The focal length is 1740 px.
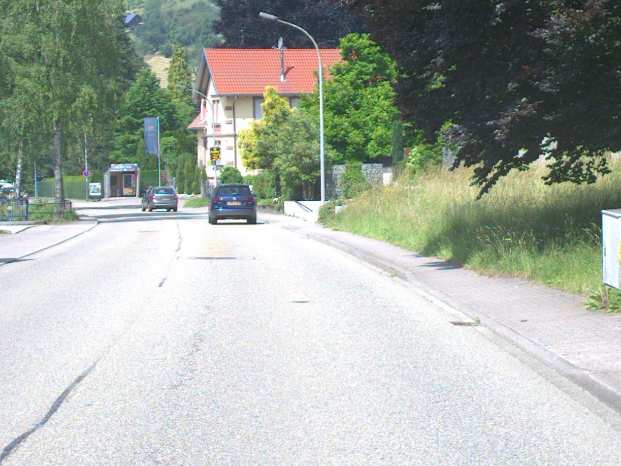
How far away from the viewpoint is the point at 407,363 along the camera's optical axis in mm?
14424

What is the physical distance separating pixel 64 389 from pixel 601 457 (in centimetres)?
437

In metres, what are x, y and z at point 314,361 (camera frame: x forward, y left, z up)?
(14.46, -0.03, -1.06)

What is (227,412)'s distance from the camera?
11.2 metres

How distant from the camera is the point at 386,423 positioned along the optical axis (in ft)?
35.3

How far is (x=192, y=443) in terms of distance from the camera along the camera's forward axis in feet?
32.6

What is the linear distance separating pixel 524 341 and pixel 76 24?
61.0 m

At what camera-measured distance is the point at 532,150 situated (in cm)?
2577

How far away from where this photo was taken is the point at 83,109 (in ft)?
253

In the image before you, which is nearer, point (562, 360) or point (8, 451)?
point (8, 451)

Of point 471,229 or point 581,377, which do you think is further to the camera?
point 471,229

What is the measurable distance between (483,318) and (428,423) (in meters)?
8.31

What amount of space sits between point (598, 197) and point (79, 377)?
61.6 feet

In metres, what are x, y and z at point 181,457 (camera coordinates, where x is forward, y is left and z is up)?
(9.43, 0.70, -1.21)

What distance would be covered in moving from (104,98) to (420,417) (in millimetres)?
66551

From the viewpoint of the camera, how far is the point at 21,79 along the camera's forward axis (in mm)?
76072

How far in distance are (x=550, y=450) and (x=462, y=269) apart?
1697 cm

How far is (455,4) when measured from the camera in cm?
2323

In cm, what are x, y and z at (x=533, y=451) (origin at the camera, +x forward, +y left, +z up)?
(978, -125, -122)

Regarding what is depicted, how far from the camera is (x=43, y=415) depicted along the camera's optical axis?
11.0 metres

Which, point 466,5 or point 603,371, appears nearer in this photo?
point 603,371

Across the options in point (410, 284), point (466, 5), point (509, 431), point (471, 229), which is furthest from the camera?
point (471, 229)

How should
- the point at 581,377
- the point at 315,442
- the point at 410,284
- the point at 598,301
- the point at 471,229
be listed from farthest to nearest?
the point at 471,229
the point at 410,284
the point at 598,301
the point at 581,377
the point at 315,442
